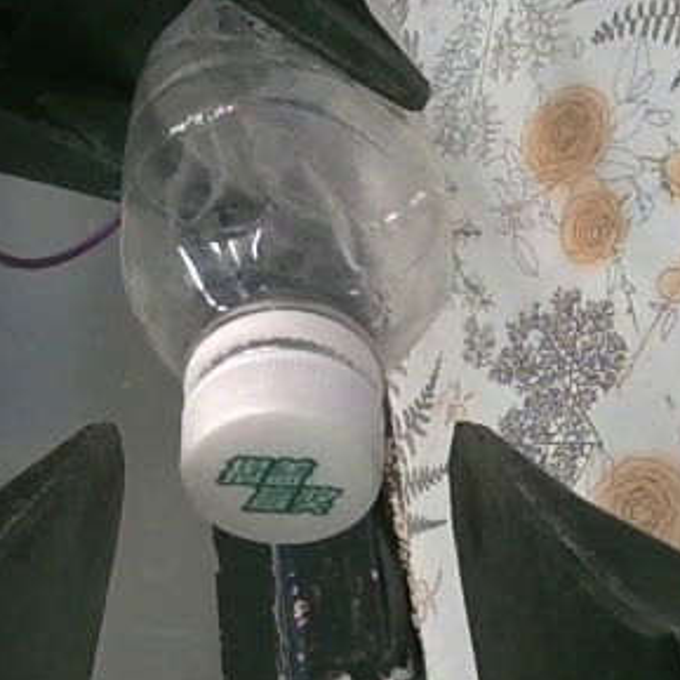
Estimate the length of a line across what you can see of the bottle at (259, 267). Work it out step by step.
Actual span ~ 6.1 cm
Opposite edges: (123, 267), (450, 267)
Apparent span = 450 - 123 = 327 px
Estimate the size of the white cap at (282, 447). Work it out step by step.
Actual span ~ 3.4 cm
Opposite edges: (282, 311), (282, 542)
Apparent span = 542 - 311 = 231 px
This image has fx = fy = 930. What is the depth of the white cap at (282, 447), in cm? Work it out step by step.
Distance from the camera = focal length * actual span / apparent span = 930 * 3.4 / 231 = 13.7 cm
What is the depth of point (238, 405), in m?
0.126
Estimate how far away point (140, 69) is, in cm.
25.9
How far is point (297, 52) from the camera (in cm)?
19.8
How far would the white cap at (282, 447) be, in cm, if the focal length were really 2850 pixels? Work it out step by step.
Distance from the camera = focal length * actual span / apparent span = 2850 * 3.4 / 231 = 41.9 cm
